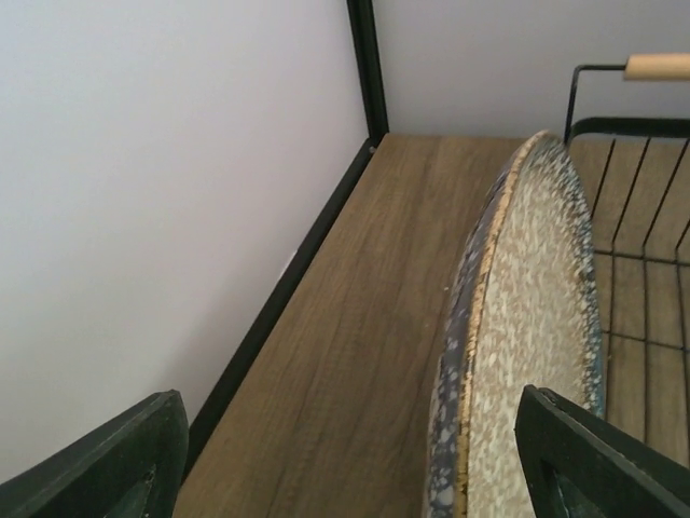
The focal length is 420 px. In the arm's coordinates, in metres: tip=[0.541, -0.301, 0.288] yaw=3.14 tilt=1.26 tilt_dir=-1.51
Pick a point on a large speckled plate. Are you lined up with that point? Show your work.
Large speckled plate: at (523, 328)
Where the gripper would land if it went straight down: below the picture
Gap right in the picture ≈ 0.062 m
Gap up in the picture ≈ 0.066 m
Picture right, in the arm's axes = (cos(yaw), sin(yaw)) = (cos(3.14), sin(3.14)) = (-1.000, 0.002)
Picture up, in the arm's axes = (-sin(yaw), cos(yaw)) = (-0.002, -1.000)
Move = gap right × picture right + gap up × picture up = 0.062 × (-1.000, 0.002) + 0.066 × (-0.002, -1.000) = (-0.062, -0.066) m
New position = tip + move = (0.541, -0.301) + (-0.062, -0.066) = (0.479, -0.367) m
Distance to move = √((-0.062)² + (-0.066)²) = 0.091 m
Lined up (within 0.02 m)? 0.091 ≥ 0.02, so no
